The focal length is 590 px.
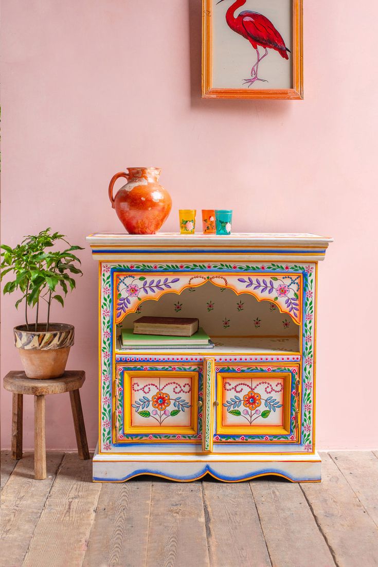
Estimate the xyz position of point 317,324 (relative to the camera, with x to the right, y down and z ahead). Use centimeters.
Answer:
(60, 19, 275)

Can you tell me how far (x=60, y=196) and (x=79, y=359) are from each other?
74cm

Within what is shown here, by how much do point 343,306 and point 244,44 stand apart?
49.3 inches

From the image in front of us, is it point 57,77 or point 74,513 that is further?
point 57,77

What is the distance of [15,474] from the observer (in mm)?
2430

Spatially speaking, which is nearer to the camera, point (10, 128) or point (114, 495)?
point (114, 495)

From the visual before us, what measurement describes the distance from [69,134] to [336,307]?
1.43 meters

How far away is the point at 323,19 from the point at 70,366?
6.32ft

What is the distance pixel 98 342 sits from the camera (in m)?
2.56

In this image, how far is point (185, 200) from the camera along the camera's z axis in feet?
8.77

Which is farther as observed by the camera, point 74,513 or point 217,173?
point 217,173

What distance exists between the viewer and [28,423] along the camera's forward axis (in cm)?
273

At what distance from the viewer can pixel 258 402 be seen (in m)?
2.38

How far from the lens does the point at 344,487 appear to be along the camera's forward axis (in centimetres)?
233

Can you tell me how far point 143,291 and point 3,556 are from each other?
1023 millimetres

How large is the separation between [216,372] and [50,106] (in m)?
1.37

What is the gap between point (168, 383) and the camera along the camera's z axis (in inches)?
93.2

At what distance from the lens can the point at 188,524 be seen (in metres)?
2.02

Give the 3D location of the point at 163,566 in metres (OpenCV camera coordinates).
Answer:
(-0.08, 0.84, 1.77)

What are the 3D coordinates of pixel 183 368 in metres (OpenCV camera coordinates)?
(-0.02, 0.33, 2.35)

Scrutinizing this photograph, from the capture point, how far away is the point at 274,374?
7.77ft
